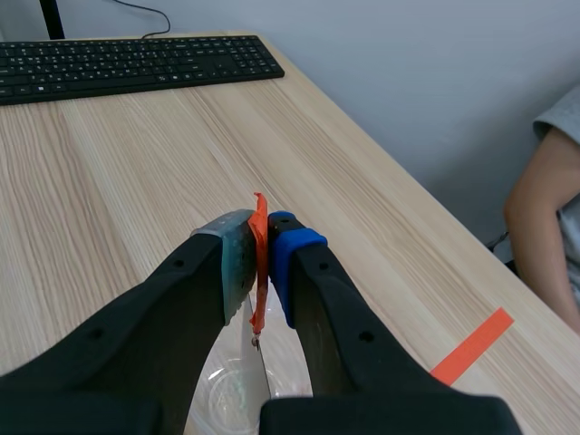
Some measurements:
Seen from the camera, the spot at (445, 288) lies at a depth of 16 inches.
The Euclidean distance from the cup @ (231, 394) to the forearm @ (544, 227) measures 25 inches.
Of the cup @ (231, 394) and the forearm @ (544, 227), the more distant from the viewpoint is the forearm.
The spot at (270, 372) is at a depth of 12 inches.
